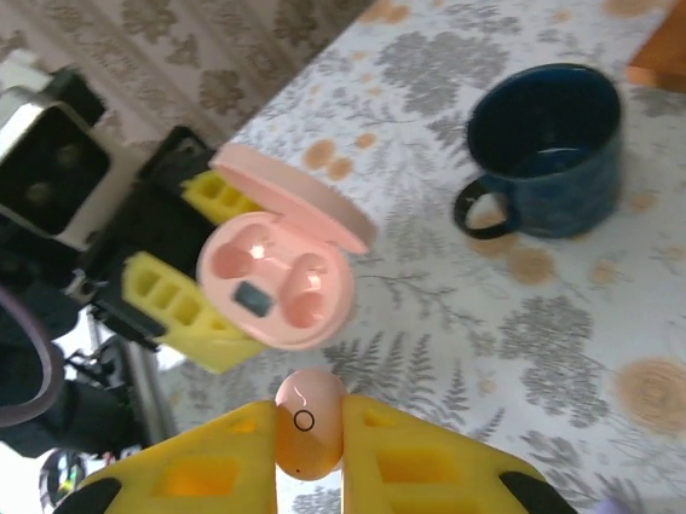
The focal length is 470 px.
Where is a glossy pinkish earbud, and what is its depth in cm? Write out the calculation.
Location: (307, 449)
Edge pixels: (310, 369), (310, 479)
Size in the image = 479 - 369 = 110 px
Physical size ≈ 2.0 cm
Distance from the camera = focal length · physical size / size in the image = 470 · 2.0 / 110 = 8.5 cm
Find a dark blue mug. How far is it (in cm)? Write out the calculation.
Location: (545, 131)
Edge pixels: (538, 67), (538, 236)
Size in the image = 236 - 67 = 169 px
Physical size ≈ 11.3 cm
Distance from the camera = focal length · physical size / size in the image = 470 · 11.3 / 169 = 31.4 cm
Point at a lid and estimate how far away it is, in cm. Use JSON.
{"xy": [287, 191], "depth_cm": 13.2}
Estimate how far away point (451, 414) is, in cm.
31.6
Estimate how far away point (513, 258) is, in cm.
34.4
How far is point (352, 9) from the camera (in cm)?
67.6
